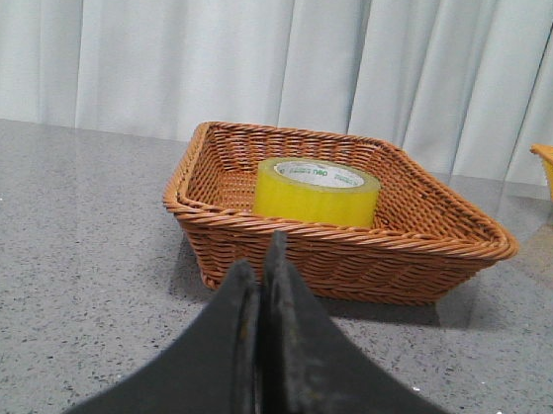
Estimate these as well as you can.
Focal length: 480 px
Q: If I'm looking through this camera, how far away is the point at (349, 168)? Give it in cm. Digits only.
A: 48.0
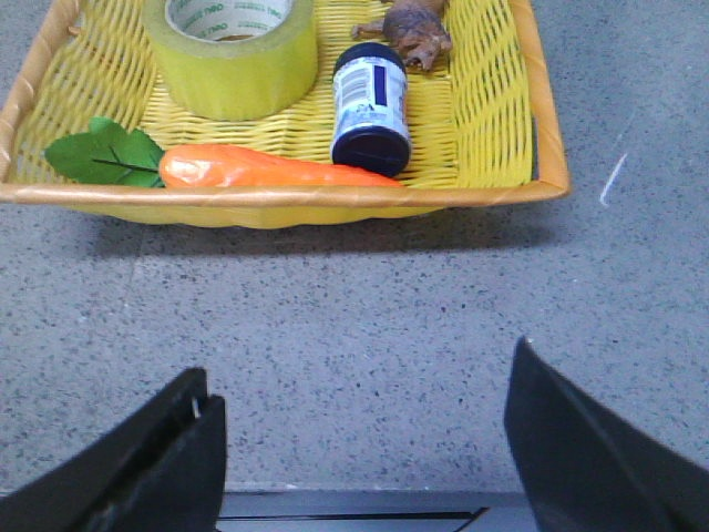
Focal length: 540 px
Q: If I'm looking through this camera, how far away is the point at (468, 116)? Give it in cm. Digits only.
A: 35.7
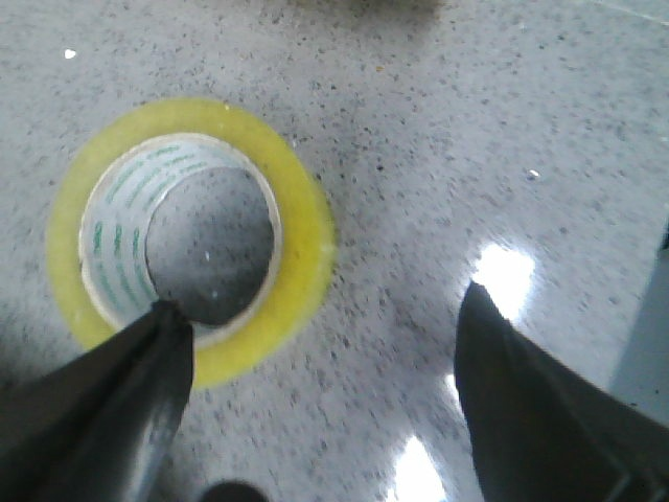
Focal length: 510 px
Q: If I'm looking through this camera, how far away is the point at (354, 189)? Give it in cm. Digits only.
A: 24.0
